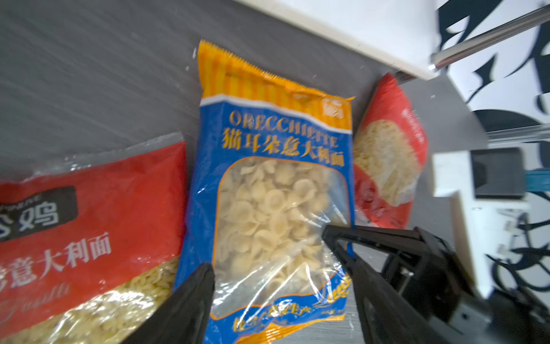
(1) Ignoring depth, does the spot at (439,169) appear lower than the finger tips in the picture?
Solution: No.
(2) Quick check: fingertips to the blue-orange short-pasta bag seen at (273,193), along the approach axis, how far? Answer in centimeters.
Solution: Estimated 8.4 centimeters.
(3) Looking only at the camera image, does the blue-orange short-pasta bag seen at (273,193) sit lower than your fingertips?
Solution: No.
